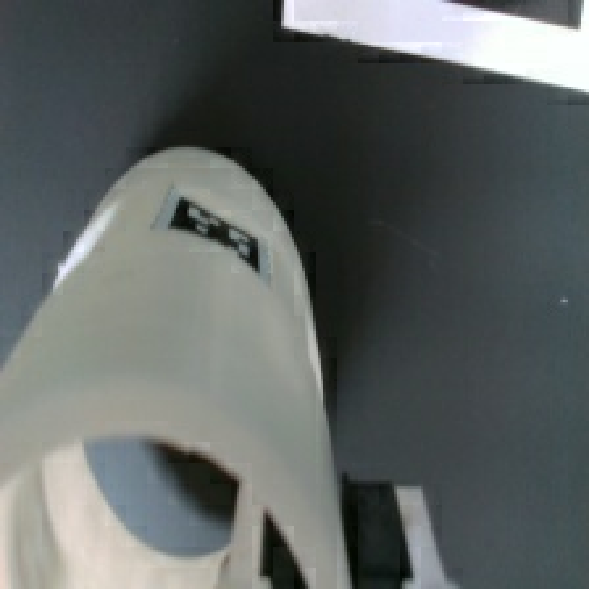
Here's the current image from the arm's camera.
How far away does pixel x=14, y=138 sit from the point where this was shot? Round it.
15 centimeters.

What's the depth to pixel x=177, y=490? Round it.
16 centimeters.

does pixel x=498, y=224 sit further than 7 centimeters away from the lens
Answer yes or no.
Yes.

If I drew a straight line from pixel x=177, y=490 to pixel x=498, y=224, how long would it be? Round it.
13 centimeters.

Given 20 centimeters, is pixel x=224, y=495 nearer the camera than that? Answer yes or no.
Yes.

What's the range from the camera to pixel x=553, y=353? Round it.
15 centimeters.

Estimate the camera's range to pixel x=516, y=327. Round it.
15 centimeters.

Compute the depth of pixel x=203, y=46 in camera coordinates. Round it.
14 centimeters.

